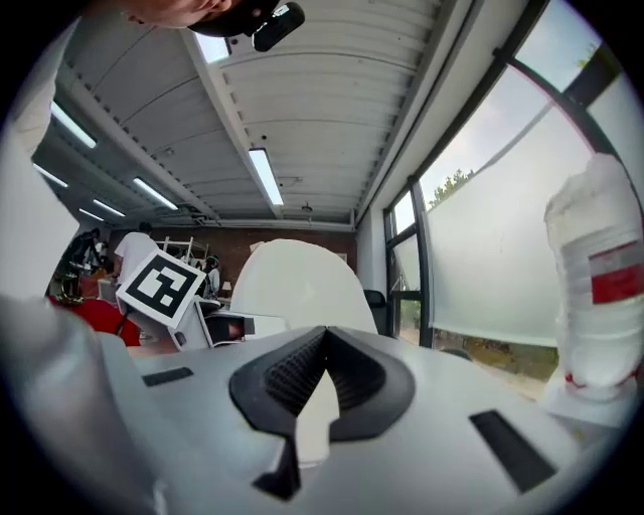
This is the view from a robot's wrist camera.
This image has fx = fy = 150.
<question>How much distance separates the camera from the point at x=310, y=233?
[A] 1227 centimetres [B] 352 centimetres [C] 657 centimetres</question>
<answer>[B] 352 centimetres</answer>
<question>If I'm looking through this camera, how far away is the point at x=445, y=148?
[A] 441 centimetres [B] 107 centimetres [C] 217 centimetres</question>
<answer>[B] 107 centimetres</answer>
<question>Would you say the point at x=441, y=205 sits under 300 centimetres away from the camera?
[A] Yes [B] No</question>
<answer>[A] Yes</answer>
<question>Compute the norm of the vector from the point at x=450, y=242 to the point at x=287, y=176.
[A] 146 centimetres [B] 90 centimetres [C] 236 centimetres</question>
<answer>[C] 236 centimetres</answer>
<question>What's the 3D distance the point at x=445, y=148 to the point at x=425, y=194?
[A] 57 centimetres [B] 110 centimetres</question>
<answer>[A] 57 centimetres</answer>
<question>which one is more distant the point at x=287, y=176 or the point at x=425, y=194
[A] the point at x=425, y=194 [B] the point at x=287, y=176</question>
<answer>[B] the point at x=287, y=176</answer>
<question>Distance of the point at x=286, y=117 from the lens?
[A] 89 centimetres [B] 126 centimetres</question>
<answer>[B] 126 centimetres</answer>
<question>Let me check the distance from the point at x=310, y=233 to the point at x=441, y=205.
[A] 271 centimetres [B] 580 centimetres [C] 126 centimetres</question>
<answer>[A] 271 centimetres</answer>
